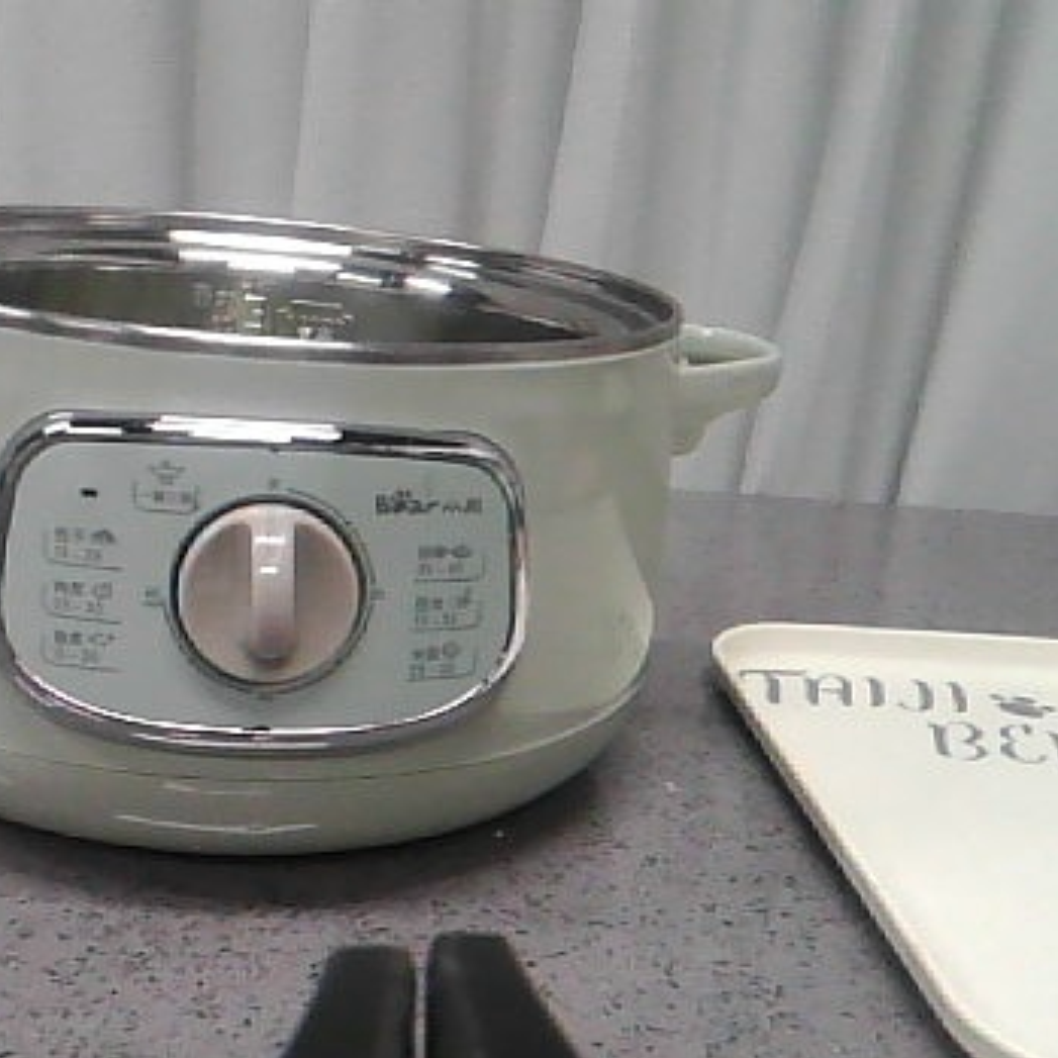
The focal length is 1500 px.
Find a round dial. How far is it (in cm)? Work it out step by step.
Position in the image: (271, 577)
Opposite edges: (177, 594), (362, 594)
Span in pixels = 362 - 177 = 185 px
Real span ≈ 3.9 cm
Depth = focal length * real span / span in pixels = 1500 * 3.9 / 185 = 31.6 cm
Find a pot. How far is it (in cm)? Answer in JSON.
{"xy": [222, 532], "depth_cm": 30.8}
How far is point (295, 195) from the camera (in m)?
0.719
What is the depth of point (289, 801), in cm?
34.0
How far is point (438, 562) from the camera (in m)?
0.326
